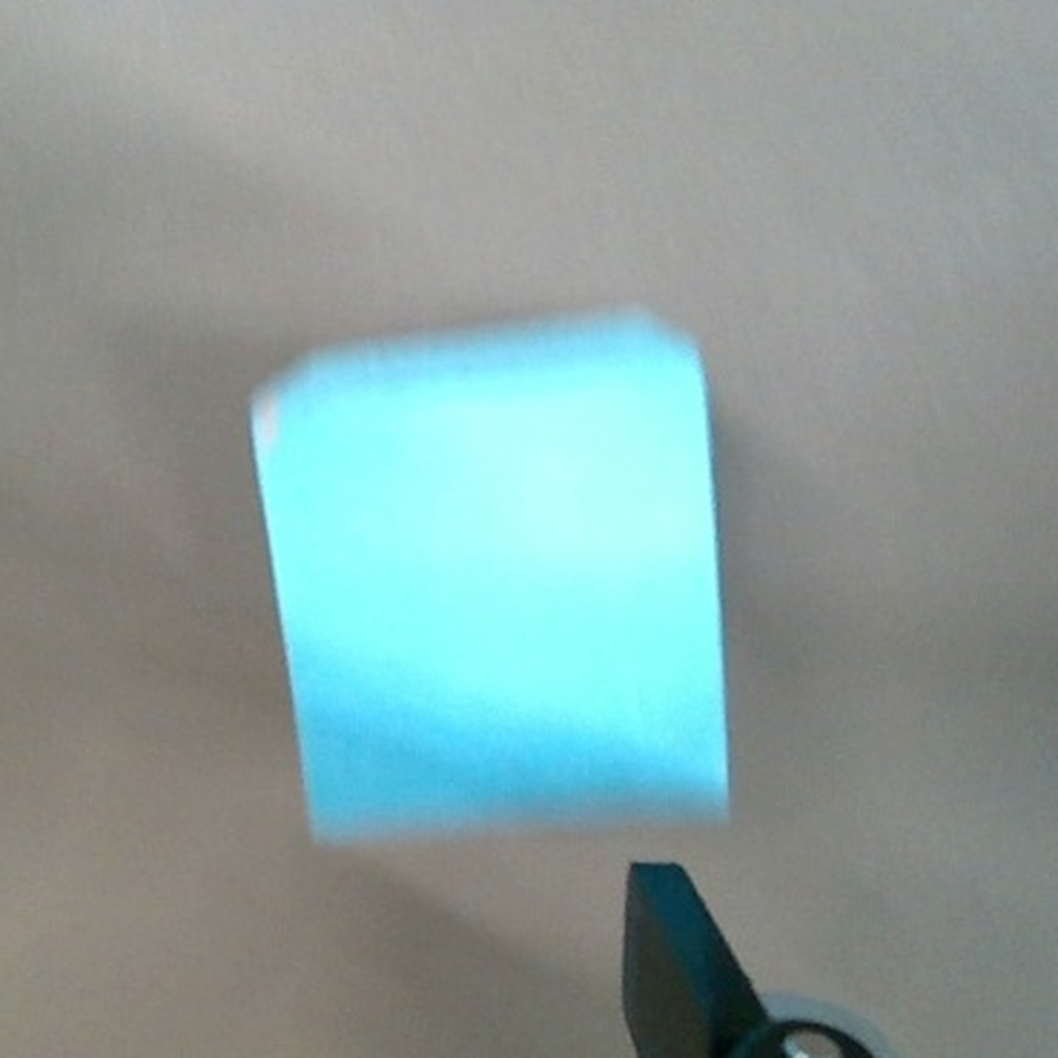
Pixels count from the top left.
### Not the length, the width: how wide is the light blue block?
56 mm

